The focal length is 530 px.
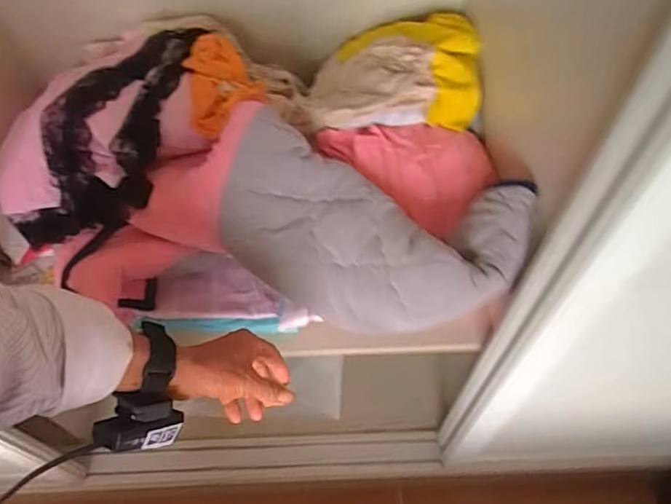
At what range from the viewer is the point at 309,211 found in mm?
679

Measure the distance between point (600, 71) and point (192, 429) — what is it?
1015mm

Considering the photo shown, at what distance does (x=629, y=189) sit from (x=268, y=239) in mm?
409

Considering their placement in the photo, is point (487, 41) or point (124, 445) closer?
point (124, 445)

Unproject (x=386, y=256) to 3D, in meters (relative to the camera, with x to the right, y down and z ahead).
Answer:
(0.062, 0.005, 0.641)

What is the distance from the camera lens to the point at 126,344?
0.418m

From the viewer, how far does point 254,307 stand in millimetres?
802

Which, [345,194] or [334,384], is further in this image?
[334,384]

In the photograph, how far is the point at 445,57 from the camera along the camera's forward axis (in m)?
0.782

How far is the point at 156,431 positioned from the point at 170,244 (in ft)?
1.088

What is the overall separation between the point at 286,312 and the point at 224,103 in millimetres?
314

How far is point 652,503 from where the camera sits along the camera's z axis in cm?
107.8

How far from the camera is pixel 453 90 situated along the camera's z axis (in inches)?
30.54

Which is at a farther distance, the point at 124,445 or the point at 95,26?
the point at 95,26

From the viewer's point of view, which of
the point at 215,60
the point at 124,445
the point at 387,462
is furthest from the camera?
the point at 387,462

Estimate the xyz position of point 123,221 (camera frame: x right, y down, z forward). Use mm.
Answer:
(-297, -42, 738)

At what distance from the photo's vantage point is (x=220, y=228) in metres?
0.667

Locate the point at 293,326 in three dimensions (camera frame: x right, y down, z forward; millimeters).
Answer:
(-63, 112, 796)

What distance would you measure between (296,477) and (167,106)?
2.546ft

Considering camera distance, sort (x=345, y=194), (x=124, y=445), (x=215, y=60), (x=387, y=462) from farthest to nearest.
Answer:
(x=387, y=462) → (x=215, y=60) → (x=345, y=194) → (x=124, y=445)

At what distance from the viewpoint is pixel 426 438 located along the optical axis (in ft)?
3.676

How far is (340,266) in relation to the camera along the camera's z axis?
655 mm

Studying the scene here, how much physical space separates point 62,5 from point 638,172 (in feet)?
2.845
